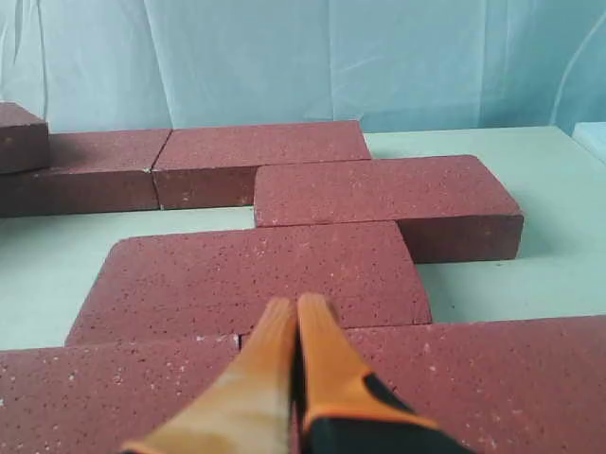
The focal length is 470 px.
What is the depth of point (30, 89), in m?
0.70
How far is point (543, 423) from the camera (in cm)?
23.5
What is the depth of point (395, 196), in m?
0.44
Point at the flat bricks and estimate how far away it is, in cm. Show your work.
Position in the image: (257, 274)
Endpoints: (91, 291), (417, 271)
Span in the image = sqrt((417 - 91)^2 + (291 - 271)^2) = 327 px
Actual span: about 23.6 cm
Depth = focal length * actual span / span in the image = 470 * 23.6 / 327 = 33.9 cm
